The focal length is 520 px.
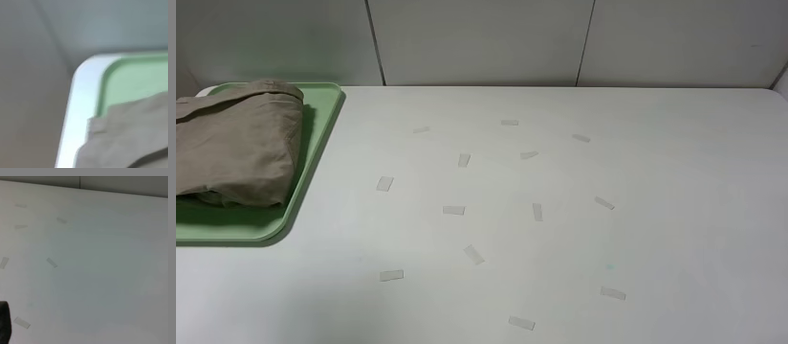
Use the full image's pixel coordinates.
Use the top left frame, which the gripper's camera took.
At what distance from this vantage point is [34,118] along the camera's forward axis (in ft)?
2.921

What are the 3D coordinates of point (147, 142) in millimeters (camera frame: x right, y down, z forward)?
(61, 57, 499)

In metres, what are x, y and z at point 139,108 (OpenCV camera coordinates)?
(0.057, 0.025, 0.531)

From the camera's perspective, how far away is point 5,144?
103.8 cm

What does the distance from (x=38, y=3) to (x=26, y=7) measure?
2.1 cm

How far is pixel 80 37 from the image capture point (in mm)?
649

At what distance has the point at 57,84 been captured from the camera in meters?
0.768

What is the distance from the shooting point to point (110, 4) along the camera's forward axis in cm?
58.0

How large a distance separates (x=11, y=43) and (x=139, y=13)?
0.192 metres

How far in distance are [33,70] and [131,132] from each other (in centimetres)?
26.9

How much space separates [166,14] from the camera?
0.579 meters

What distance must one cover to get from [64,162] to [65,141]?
3.2 cm

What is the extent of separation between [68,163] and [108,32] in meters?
0.171

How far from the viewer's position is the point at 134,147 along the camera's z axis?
1.641 feet

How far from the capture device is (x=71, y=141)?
1.896ft

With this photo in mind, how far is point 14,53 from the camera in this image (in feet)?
2.331

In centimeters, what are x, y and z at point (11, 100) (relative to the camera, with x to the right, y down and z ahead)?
(-11.9, 2.7, 84.8)
